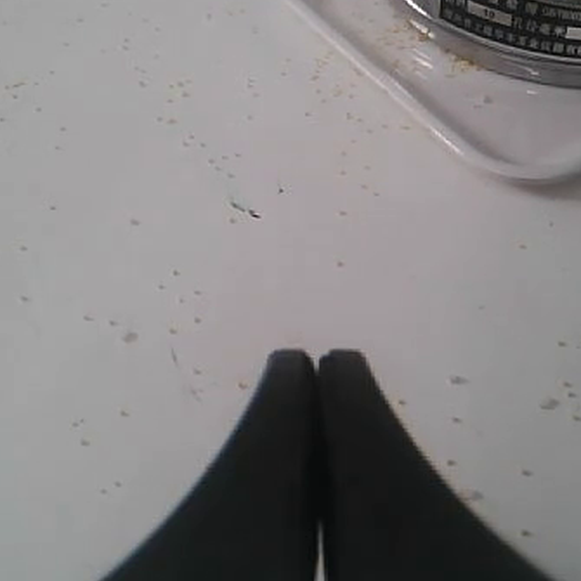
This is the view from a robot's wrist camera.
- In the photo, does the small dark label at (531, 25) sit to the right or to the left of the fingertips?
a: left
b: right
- b: right
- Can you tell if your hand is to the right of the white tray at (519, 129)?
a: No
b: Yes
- a: No
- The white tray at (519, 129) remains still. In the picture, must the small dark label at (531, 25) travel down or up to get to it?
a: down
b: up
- a: down
